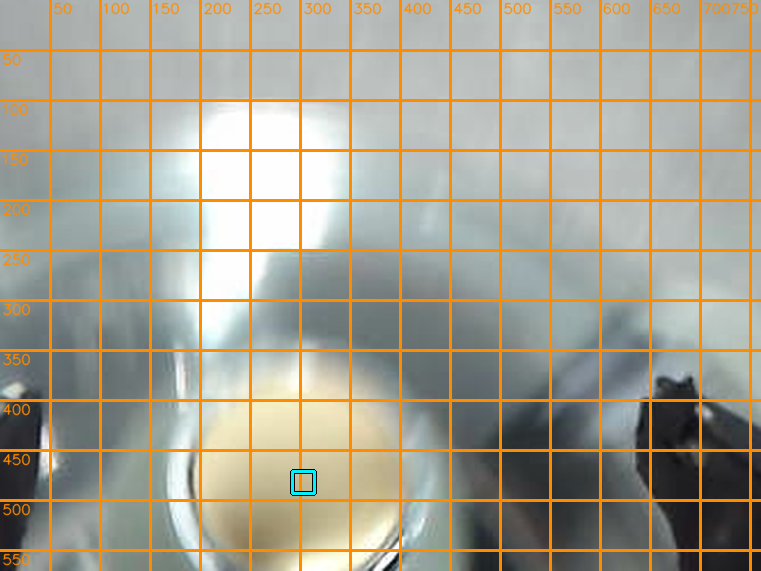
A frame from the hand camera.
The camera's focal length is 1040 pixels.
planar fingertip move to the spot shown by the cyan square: left: 1 cm, down: 4 cm
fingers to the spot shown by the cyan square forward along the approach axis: 4 cm
